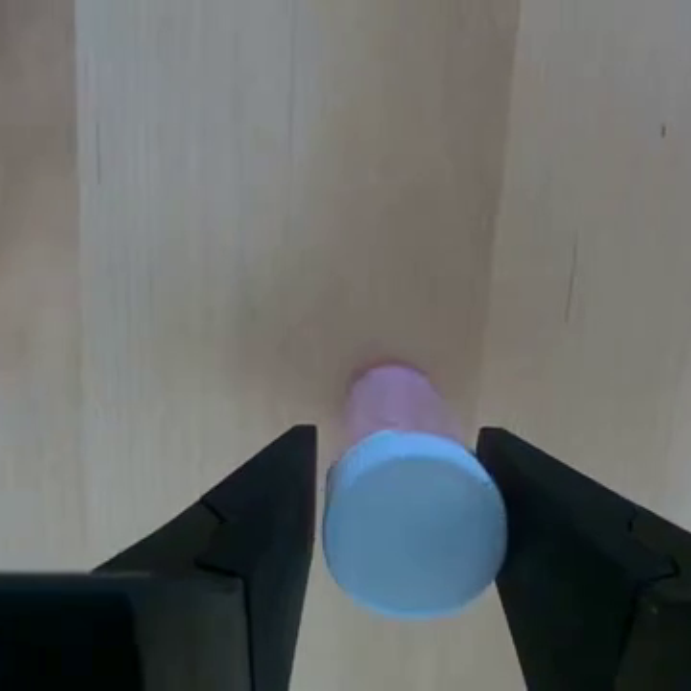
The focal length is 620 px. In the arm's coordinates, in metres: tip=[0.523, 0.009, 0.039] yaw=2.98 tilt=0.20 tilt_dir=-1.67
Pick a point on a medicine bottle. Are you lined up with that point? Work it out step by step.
Medicine bottle: at (415, 523)
Going straight down, the gripper lands at: (400, 459)
Gap right in the image ~ 0.000 m
Gap up in the image ~ 0.000 m
Image right, in the arm's axes = (cos(yaw), sin(yaw)) = (cos(2.98), sin(2.98)) = (-0.987, 0.161)
Image up, in the arm's axes = (-sin(yaw), cos(yaw)) = (-0.161, -0.987)
Move = gap right * image right + gap up * image up = 0.000 * (-0.987, 0.161) + 0.000 * (-0.161, -0.987) = (0.000, 0.000) m
New position = tip + move = (0.523, 0.009) + (0.000, 0.000) = (0.523, 0.009) m
Distance to move = sqrt(0.000**2 + 0.000**2) = 0.000 m
Lined up (within 0.02 m)? 0.000 < 0.02, so yes
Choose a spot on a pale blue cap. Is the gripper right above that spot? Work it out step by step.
Pale blue cap: at (342, 538)
Going straight down, the gripper lands at: (400, 459)
Gap right in the image ~ -0.010 m
Gap up in the image ~ -0.003 m
Image right, in the arm's axes = (cos(yaw), sin(yaw)) = (cos(2.98), sin(2.98)) = (-0.987, 0.161)
Image up, in the arm's axes = (-sin(yaw), cos(yaw)) = (-0.161, -0.987)
Move = gap right * image right + gap up * image up = -0.010 * (-0.987, 0.161) + (-0.003) * (-0.161, -0.987) = (0.010, 0.001) m
New position = tip + move = (0.523, 0.009) + (0.010, 0.001) = (0.533, 0.010) m
Distance to move = sqrt(0.010**2 + 0.001**2) = 0.010 m
Lined up (within 0.02 m)? 0.010 < 0.02, so yes
